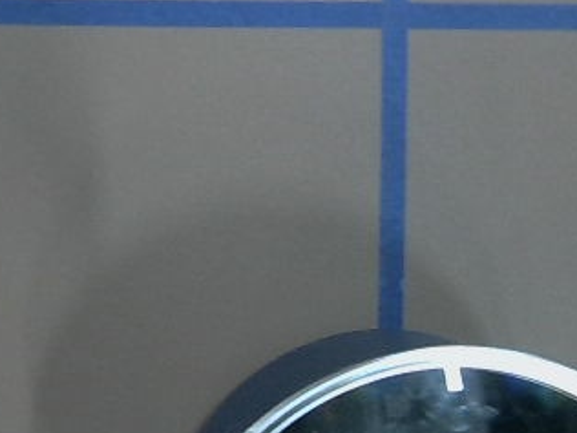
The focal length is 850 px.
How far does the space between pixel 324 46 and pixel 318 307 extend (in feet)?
0.33

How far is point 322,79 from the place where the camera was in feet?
1.07

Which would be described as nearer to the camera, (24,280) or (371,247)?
(24,280)

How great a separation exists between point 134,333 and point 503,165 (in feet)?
0.51

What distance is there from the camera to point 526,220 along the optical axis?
0.34 metres

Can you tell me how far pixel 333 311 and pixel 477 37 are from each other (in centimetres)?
11.9

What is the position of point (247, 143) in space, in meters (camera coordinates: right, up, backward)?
(-0.016, 0.028, -0.321)

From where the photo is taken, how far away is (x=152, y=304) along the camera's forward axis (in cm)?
31.6

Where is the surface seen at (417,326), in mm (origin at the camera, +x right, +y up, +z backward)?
(49, -42, -333)

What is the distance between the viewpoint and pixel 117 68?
0.31 m

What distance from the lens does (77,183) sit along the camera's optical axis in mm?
311

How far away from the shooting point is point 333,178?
32.7 cm

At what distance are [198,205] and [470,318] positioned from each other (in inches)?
4.50

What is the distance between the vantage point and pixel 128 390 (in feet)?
1.03

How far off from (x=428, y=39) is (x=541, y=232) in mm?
87

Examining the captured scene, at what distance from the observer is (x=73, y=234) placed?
0.31 meters

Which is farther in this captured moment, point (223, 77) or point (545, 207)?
point (545, 207)

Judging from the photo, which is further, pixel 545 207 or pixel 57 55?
pixel 545 207

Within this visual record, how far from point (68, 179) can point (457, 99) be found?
0.15 meters

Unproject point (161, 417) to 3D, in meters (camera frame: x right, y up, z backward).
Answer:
(-0.048, -0.076, -0.317)

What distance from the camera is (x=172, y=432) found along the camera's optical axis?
1.043 feet
